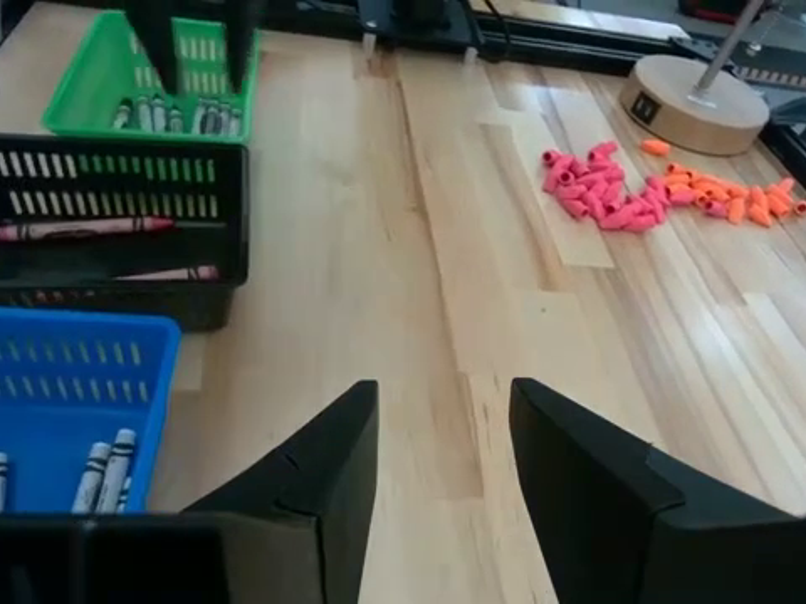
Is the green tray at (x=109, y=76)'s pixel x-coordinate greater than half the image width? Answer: No.
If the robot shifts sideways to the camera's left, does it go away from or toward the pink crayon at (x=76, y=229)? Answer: Toward.
